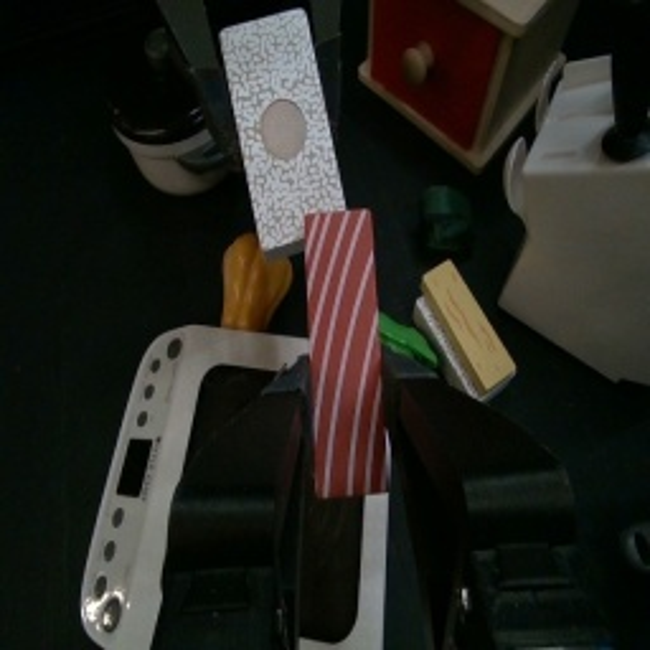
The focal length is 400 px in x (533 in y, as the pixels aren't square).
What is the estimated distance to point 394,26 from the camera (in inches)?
13.49

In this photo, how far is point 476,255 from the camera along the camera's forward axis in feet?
1.068

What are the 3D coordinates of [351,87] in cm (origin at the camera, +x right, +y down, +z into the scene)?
(2.5, -18.2, 41.1)

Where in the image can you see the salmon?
[344,331]

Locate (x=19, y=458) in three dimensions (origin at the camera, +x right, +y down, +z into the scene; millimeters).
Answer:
(-214, 70, 274)

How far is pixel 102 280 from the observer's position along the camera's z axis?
1.077ft

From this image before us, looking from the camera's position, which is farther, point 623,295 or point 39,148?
point 39,148

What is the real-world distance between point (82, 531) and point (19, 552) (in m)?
0.039

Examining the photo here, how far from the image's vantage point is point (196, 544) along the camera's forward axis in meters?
0.063

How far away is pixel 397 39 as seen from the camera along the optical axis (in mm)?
346

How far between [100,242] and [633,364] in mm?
412

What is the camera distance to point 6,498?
0.264 m

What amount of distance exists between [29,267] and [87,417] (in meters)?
0.131

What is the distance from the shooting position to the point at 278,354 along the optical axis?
0.894ft

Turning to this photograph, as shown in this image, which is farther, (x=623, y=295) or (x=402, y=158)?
(x=402, y=158)

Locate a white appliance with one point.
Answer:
[590, 194]

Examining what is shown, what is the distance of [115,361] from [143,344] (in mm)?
22

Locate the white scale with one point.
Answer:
[179, 470]

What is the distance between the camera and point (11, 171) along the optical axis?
0.382 meters

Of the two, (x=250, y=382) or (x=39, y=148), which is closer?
(x=250, y=382)
